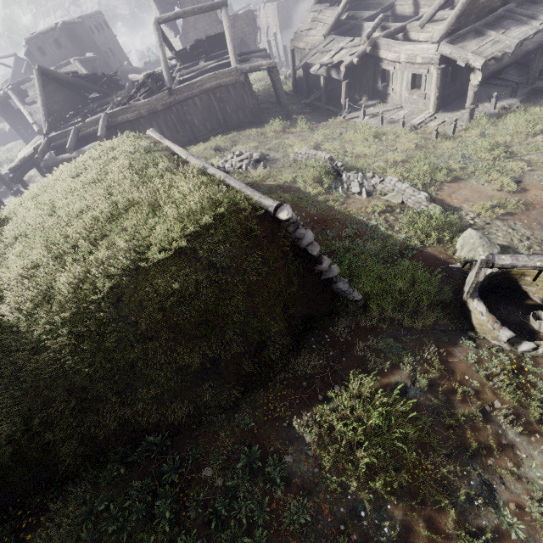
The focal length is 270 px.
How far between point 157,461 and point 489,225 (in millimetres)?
10431

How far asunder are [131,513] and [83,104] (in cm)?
2926

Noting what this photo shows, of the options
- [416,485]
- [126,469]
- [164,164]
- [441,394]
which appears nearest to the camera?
[416,485]

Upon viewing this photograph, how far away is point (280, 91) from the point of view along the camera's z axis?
18109 millimetres

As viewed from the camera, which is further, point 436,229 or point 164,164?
point 436,229

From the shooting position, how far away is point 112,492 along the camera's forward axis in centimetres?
420

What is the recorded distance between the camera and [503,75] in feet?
51.7

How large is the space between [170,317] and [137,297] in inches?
24.9

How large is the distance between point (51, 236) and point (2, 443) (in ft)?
11.6

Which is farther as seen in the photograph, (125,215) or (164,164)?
(164,164)

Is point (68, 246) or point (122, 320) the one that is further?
point (68, 246)

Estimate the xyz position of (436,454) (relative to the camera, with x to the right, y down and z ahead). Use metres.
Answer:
(2.57, 2.85, 4.23)

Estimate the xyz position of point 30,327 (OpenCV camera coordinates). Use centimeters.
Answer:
(-394, 91, 443)

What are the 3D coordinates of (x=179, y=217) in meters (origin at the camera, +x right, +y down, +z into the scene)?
(-1.69, -0.99, 4.99)

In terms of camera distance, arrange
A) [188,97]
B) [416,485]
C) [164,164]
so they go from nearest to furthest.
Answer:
1. [416,485]
2. [164,164]
3. [188,97]

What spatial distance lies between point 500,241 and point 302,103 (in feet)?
61.3

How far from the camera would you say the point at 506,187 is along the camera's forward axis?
9453 mm

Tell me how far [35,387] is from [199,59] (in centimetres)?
2577

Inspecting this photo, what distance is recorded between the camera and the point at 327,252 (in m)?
8.22

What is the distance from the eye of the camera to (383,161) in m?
12.7

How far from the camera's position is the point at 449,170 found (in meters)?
11.0

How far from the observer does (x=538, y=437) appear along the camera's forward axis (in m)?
4.34

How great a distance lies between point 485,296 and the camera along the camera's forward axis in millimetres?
6441
